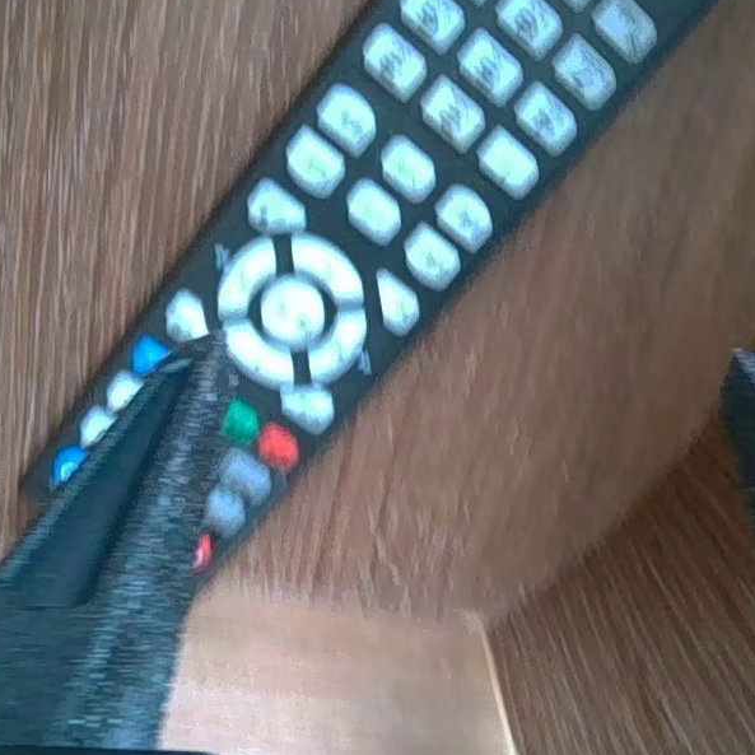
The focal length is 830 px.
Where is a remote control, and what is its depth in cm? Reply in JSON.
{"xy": [522, 22], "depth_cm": 14.7}
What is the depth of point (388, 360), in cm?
17.5
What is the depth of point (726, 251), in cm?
19.3
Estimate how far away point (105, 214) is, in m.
0.178
